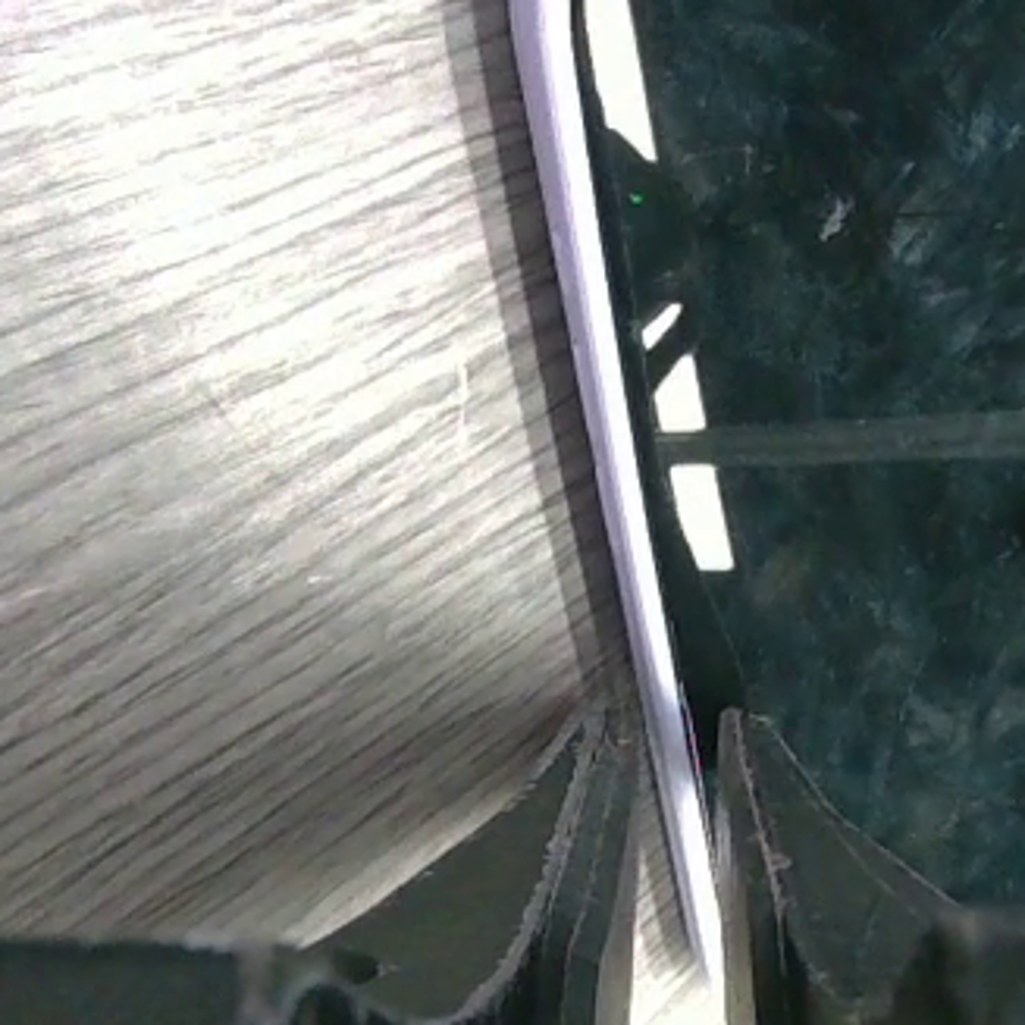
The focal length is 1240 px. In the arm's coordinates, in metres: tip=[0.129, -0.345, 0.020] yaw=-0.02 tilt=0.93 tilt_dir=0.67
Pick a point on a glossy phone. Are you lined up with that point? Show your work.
Glossy phone: pixel (879, 98)
Spot straight below the gripper: (664, 737)
Offset right in the picture ≈ 0.015 m
Offset up in the picture ≈ 0.073 m
Picture right, in the arm's axes = (cos(yaw), sin(yaw)) = (cos(-0.02), sin(-0.02)) = (1.000, -0.020)
Picture up, in the arm's axes = (-sin(yaw), cos(yaw)) = (0.020, 1.000)
Move = offset right × picture right + offset up × picture up = 0.015 × (1.000, -0.020) + 0.073 × (0.020, 1.000) = (0.016, 0.073) m
New position = tip + move = (0.129, -0.345) + (0.016, 0.073) = (0.145, -0.272) m
Length of the move = √(0.016² + 0.073²) = 0.075 m
Lined up (within 0.02 m)? 0.075 ≥ 0.02, so no
